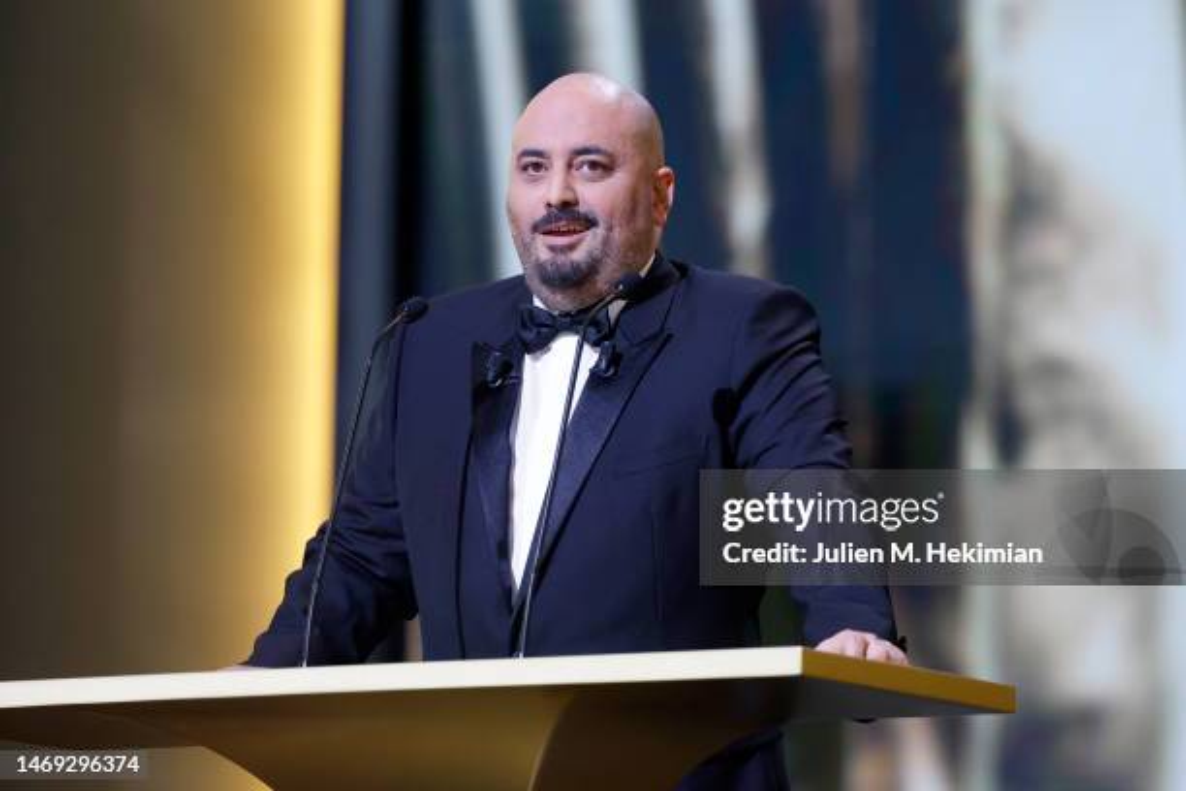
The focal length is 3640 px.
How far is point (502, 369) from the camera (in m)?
4.734
